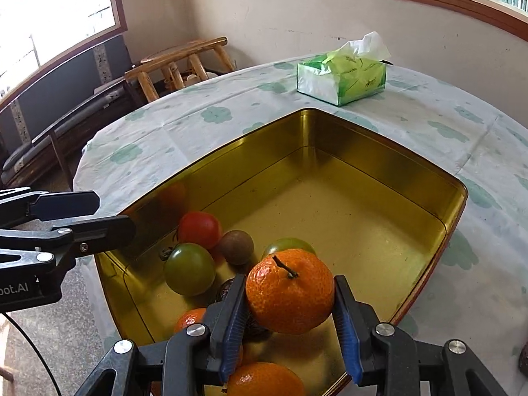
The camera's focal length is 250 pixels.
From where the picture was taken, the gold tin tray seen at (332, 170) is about 10 inches away.
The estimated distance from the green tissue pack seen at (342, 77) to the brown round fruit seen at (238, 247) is 11 inches.
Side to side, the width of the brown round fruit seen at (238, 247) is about 1 inch.
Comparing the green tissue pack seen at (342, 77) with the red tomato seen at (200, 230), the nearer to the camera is the red tomato.
